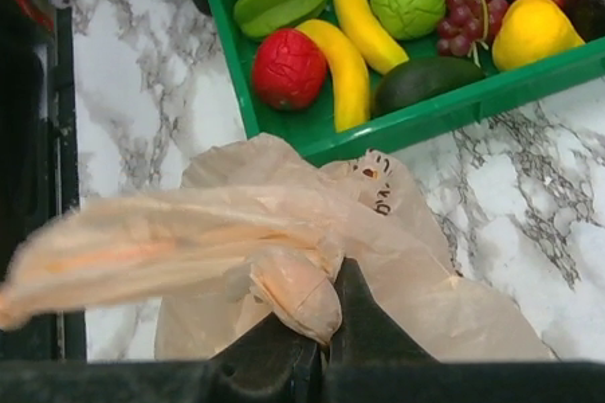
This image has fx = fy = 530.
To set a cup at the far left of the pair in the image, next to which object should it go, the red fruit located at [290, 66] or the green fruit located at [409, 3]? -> the red fruit
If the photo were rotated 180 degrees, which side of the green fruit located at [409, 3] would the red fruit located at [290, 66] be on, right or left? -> right
